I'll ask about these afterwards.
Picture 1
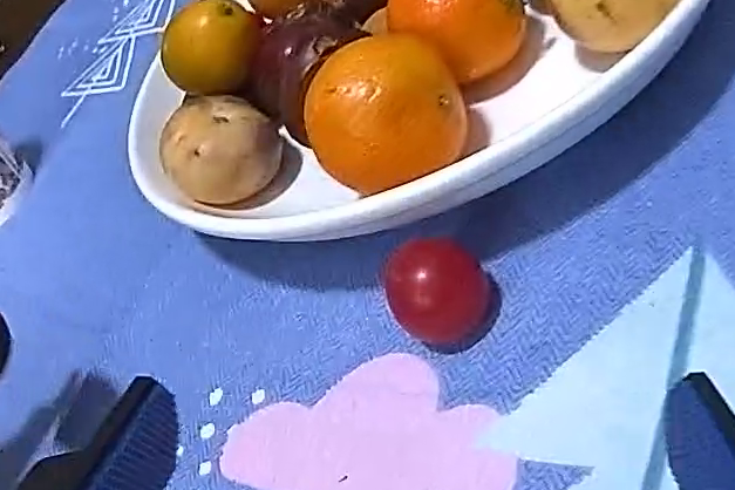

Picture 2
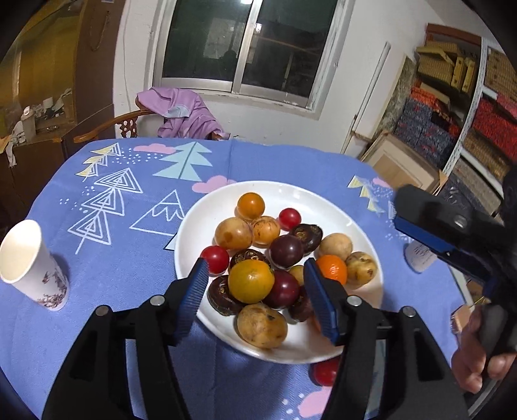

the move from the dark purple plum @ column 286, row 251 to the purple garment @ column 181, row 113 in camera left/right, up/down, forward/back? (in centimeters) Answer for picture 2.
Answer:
37.6 cm left, 50.3 cm up, 58.7 cm forward
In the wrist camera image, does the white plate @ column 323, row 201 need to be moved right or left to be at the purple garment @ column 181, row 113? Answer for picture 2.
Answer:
left
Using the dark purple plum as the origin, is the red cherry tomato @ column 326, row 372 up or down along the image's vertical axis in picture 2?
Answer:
down
